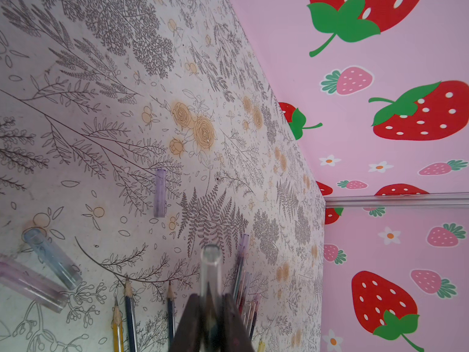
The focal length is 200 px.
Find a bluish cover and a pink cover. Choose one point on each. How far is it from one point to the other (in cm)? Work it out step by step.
Bluish cover: pixel (52, 261), depth ≈ 13.8 cm
Pink cover: pixel (25, 286), depth ≈ 12.4 cm
Offset across the image ≈ 1.1 cm
Depth offset = 13.8 − 12.4 = 1.4 cm
Total distance = √(offset across the image² + depth offset²) = √(1.1² + 1.4²) = 1.8 cm
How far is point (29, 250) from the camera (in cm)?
13.0
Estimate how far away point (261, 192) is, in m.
0.382
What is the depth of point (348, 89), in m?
0.446
